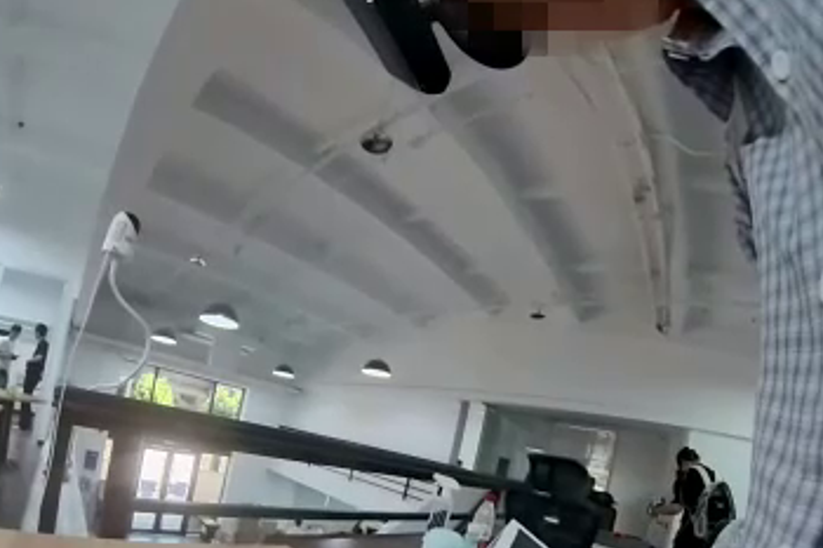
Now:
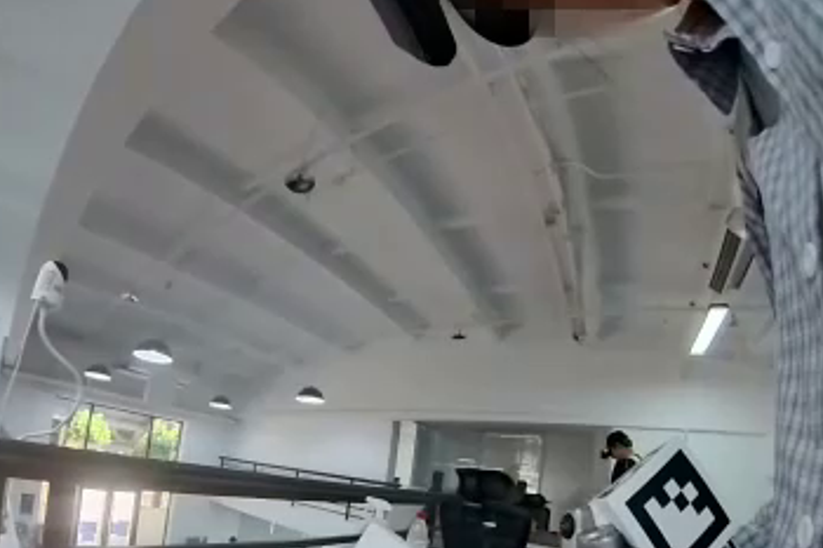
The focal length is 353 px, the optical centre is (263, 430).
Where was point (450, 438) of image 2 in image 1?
[519, 425]
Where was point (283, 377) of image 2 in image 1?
[350, 348]
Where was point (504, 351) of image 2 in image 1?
[584, 335]
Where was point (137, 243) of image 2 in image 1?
[206, 207]
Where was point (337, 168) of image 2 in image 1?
[415, 129]
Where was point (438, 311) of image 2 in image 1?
[517, 287]
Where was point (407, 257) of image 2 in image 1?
[487, 228]
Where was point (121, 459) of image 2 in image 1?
[185, 416]
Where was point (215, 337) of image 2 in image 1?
[281, 304]
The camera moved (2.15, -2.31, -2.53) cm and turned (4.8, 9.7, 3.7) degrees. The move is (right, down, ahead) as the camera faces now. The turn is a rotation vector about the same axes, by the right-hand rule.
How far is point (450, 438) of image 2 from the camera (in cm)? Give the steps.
Match in image 1: (519, 425)
Lens distortion: too large to triangulate
Depth ≈ 551.4 cm
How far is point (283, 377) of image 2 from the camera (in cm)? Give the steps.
Match in image 1: (350, 348)
Lens distortion: small
Corrected for the turn = (350, 348) rotated by (-4.8, -9.7, -3.7) degrees = (283, 377)
Shift in x = 283 - 283 = 0 px, too small to triangulate
Depth ≈ 654.7 cm
